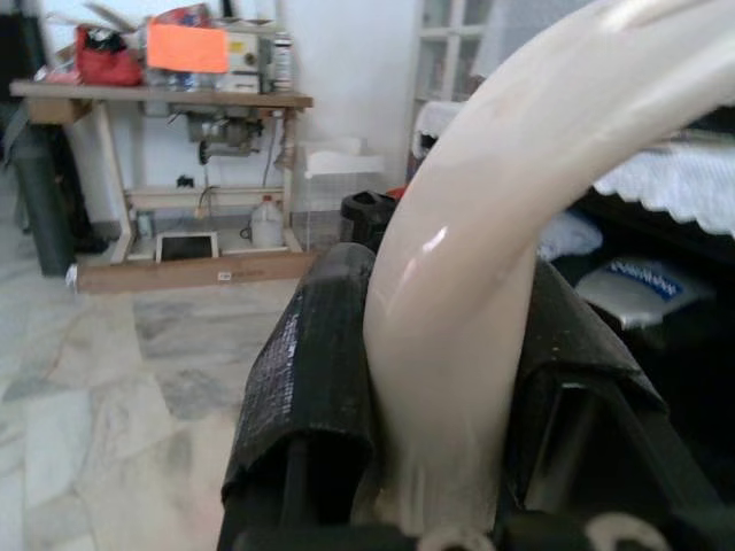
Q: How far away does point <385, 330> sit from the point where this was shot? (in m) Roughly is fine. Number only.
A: 0.06
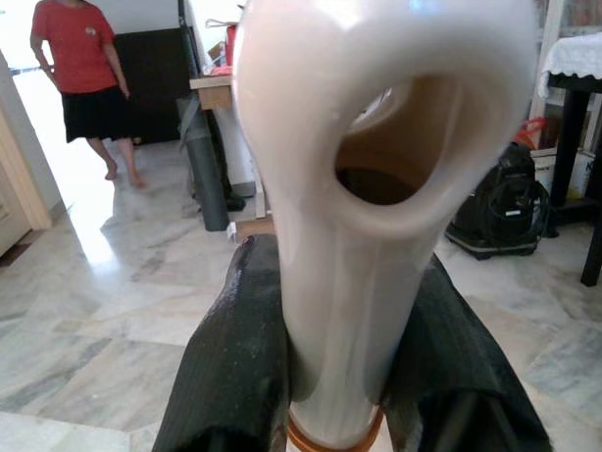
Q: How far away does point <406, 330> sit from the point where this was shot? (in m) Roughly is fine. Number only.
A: 0.07
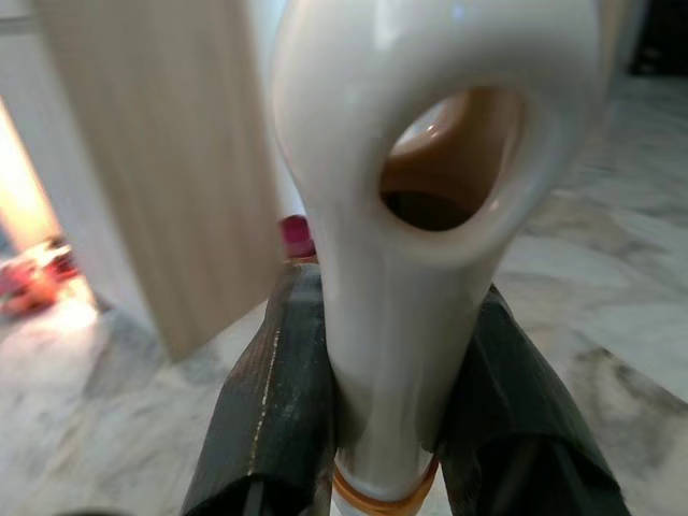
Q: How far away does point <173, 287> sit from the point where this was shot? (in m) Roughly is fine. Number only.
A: 1.05
